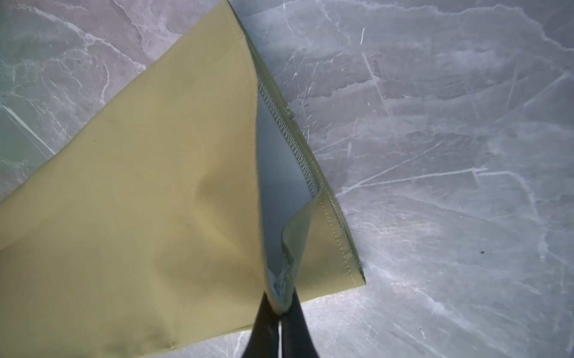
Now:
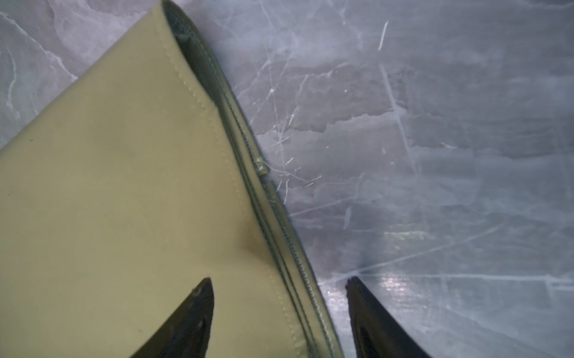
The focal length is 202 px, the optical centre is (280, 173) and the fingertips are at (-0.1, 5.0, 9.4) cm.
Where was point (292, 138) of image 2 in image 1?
[310, 102]
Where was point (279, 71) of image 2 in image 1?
[299, 61]
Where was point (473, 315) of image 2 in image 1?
[433, 201]
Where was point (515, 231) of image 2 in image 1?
[451, 143]
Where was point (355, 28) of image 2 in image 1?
[345, 32]
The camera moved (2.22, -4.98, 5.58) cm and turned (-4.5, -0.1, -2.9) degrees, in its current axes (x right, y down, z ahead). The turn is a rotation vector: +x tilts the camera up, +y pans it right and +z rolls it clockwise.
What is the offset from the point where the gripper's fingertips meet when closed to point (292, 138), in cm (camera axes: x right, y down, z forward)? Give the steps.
Match in image 1: (310, 102)
Lens distortion: small, but non-square pixels can throw off triangulation
Estimated depth ≈ 10.8 cm
Right of the camera = (x - centre x) · depth / focal length = (292 - 280) · 10.8 / 202 = 0.6 cm
Down from the camera = (y - centre y) · depth / focal length = (138 - 173) · 10.8 / 202 = -1.9 cm
From the fingertips = (right, down, depth) - fingertips = (0.6, -1.9, 10.8) - (-0.1, 5.0, 9.4) = (0.7, -6.9, 1.4) cm
If I closed now, would that point be between the fingertips? no
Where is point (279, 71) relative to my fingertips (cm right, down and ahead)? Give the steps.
Match in image 1: (299, 61)
Lens distortion: small, but non-square pixels can throw off triangulation
Estimated depth ≈ 10.7 cm
Right of the camera ≈ -0.1 cm
Down from the camera ≈ -5.1 cm
From the fingertips = (right, down, depth) - fingertips = (-0.1, -5.1, 10.7) - (-0.1, 5.0, 9.4) = (0.0, -10.1, 1.3) cm
If I closed now, would that point be between the fingertips? no
